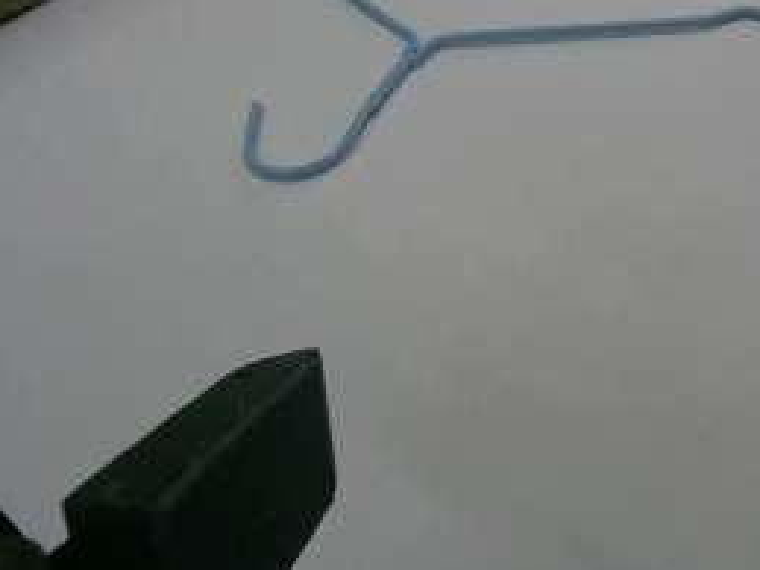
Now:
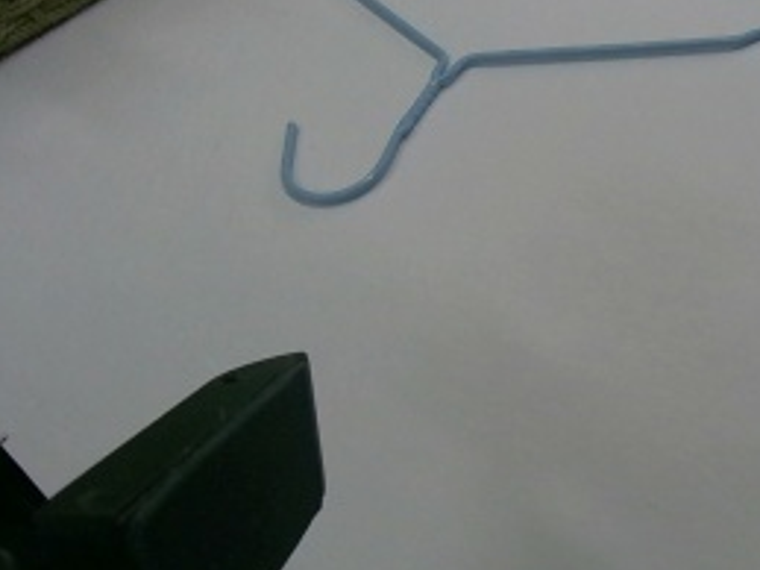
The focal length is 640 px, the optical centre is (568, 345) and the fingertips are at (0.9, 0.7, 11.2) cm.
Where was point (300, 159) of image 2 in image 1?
[264, 137]
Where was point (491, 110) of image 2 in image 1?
[463, 90]
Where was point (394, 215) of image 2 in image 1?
[361, 192]
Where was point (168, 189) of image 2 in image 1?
[127, 167]
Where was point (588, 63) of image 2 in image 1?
[560, 42]
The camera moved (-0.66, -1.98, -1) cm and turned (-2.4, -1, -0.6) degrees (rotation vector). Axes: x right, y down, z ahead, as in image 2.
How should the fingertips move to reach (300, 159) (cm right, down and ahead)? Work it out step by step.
Match in image 1: (264, 137)
Lens distortion: small
With the camera's turn undone = (264, 137) rotated by (2.4, 1, 0.6) degrees = (276, 106)
Disparity in y = 106 - 159 = -53 px
Pixels from centre = 106 - 345 = -239 px
Depth = (focal length * move down - pixels from centre * move ahead) / disparity = (640 * (-1.98) - (-239) * (-1)) / (-53) = (-1267.2 - 239) / (-53) = -1506.2 / (-53) = 28.4 cm
Right of the camera = (x - centre x) * depth / focal length = (300 - 568) * 28.4 / 640 = -11.9 cm
Down from the camera = (y - centre y) * depth / focal length = (159 - 345) * 28.4 / 640 = -8.3 cm
From the fingertips = (right, down, depth) - fingertips = (-11.9, -8.3, 28.4) - (0.9, 0.7, 11.2) = (-12.8, -9.0, 17.2) cm
Would the fingertips close on that exact spot? no
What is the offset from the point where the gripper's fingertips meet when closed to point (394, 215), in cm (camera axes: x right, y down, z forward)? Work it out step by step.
Match in image 1: (361, 192)
Lens distortion: small
With the camera's turn undone = (361, 192) rotated by (2.4, 1, 0.6) degrees = (373, 162)
Disparity in y = 162 - 215 = -53 px
Pixels from centre = 162 - 345 = -183 px
Depth = (focal length * move down - pixels from centre * move ahead) / disparity = (640 * (-1.98) - (-183) * (-1)) / (-53) = (-1267.2 - 183) / (-53) = -1450.2 / (-53) = 27.4 cm
Right of the camera = (x - centre x) * depth / focal length = (394 - 568) * 27.4 / 640 = -7.4 cm
Down from the camera = (y - centre y) * depth / focal length = (215 - 345) * 27.4 / 640 = -5.6 cm
From the fingertips = (right, down, depth) - fingertips = (-7.4, -5.6, 27.4) - (0.9, 0.7, 11.2) = (-8.3, -6.3, 16.2) cm
Would the fingertips close on that exact spot? no
